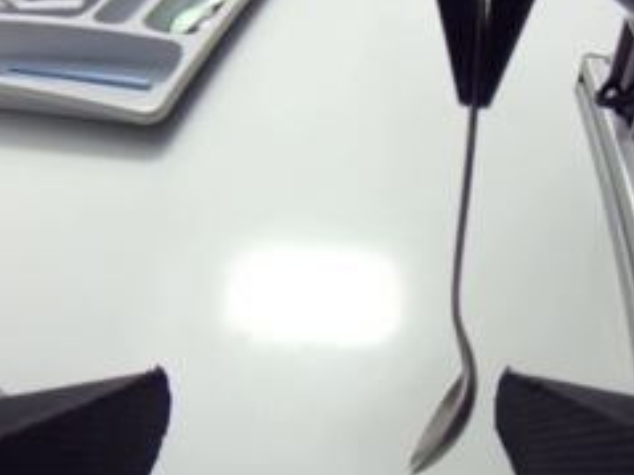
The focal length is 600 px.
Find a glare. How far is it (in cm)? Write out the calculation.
Pixel: (303, 295)
Edges: (224, 292), (399, 301)
Size in the image = √((399 − 224)² + (301 − 292)²) = 175 px
Real size ≈ 10.1 cm
Distance from the camera = focal length × real size ÷ size in the image = 600 × 10.1 ÷ 175 = 34.6 cm
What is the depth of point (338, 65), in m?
0.470
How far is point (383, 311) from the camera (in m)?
0.334
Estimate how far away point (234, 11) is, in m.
0.487
